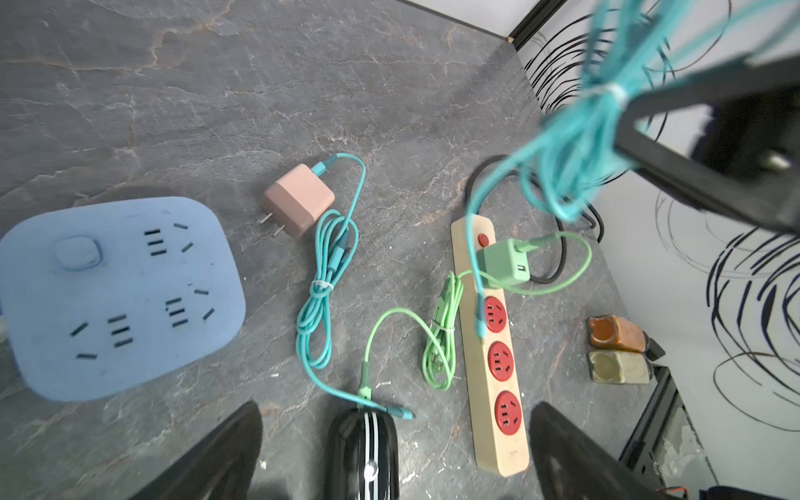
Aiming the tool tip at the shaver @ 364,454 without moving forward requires 0.02 metres to the left and 0.12 metres down.
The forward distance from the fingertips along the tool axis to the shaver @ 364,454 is 0.05 metres.
